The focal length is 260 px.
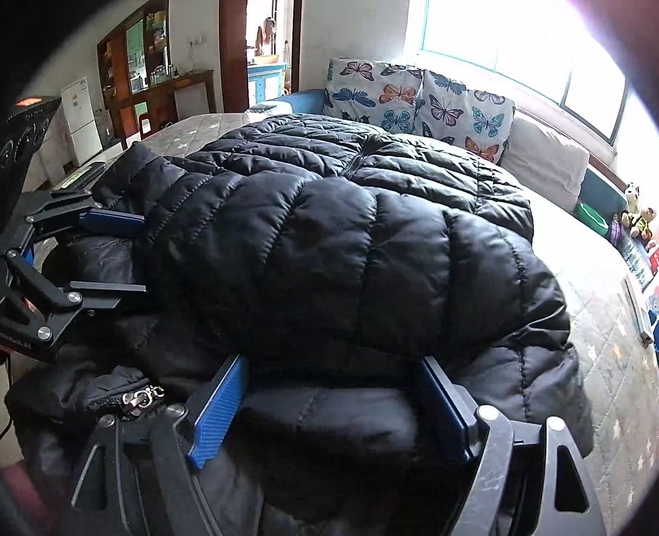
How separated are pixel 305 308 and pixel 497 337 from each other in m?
0.101

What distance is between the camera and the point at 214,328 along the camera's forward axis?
0.434 ft

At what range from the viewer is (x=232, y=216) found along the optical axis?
0.463 ft

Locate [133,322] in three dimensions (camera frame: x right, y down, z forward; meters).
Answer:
(-0.117, 0.030, 0.120)

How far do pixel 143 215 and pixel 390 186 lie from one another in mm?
220

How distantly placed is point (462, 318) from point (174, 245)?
16.4cm

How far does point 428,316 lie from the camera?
0.118m

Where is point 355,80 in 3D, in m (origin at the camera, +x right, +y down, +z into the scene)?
(0.161, -1.193, 1.340)

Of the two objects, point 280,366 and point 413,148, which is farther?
point 413,148

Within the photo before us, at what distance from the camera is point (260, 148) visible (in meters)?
0.281

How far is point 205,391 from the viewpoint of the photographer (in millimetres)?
80

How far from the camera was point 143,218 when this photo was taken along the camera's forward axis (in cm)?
14.9

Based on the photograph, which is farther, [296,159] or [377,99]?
[377,99]

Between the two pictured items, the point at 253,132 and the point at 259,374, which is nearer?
the point at 259,374

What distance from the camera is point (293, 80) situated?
5.494ft

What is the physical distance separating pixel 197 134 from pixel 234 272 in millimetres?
496

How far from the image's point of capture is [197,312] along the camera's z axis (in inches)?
5.28
